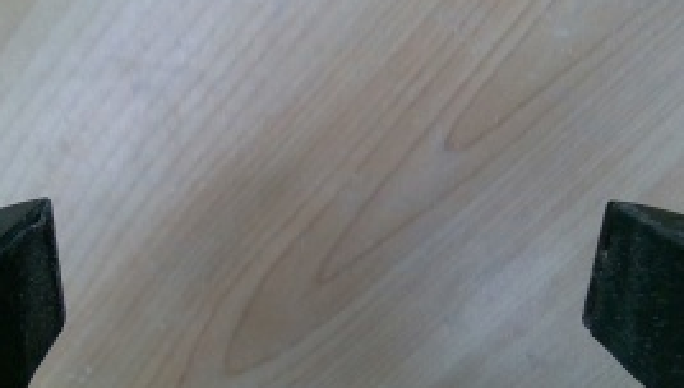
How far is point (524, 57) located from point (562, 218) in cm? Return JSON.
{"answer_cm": 4.5}
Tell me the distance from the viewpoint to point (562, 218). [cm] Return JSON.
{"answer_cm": 16.0}
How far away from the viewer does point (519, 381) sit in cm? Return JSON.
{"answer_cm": 16.7}
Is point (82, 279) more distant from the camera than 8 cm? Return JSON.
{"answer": true}
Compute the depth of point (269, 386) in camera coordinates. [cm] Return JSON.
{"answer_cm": 16.1}
